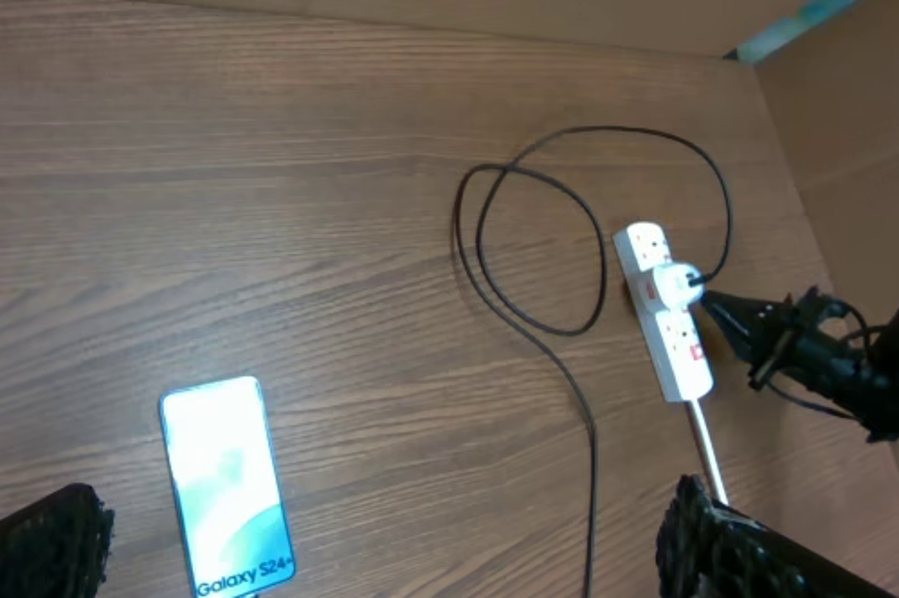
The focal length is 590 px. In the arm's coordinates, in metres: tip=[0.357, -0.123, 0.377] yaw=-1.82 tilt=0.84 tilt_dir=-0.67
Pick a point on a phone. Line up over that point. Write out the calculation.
Phone: at (220, 460)
Spot straight below the gripper: (167, 490)
Error right in the image ≈ 0.036 m
Error up in the image ≈ 0.022 m
Image right, in the arm's axes = (cos(yaw), sin(yaw)) = (cos(-1.82), sin(-1.82)) = (-0.247, -0.969)
Image up, in the arm's axes = (-sin(yaw), cos(yaw)) = (0.969, -0.247)
Move = error right · image right + error up · image up = 0.036 · (-0.247, -0.969) + 0.022 · (0.969, -0.247) = (0.012, -0.040) m
Goal = tip + move = (0.357, -0.123) + (0.012, -0.040) = (0.369, -0.163) m
Distance to move = √(0.012² + (-0.040)²) = 0.042 m
Already lined up (within 0.02 m)? 0.042 ≥ 0.02, so no
